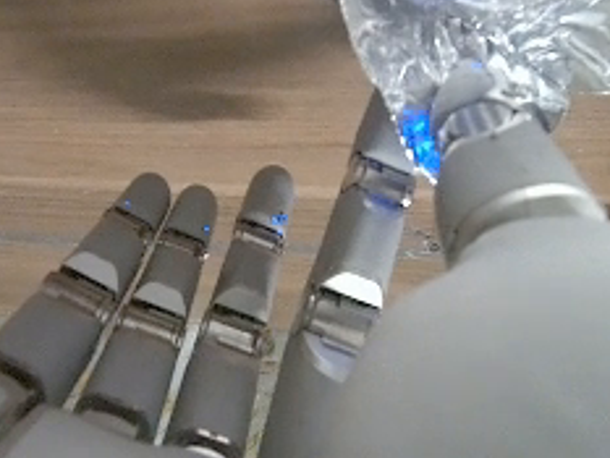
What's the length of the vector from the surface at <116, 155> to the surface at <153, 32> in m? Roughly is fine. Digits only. 0.08
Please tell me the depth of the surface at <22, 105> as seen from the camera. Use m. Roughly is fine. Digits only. 0.21
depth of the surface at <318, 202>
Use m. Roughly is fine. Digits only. 0.27
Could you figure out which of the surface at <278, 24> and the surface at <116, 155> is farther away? surface at <116, 155>
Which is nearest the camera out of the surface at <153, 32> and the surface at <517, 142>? surface at <517, 142>
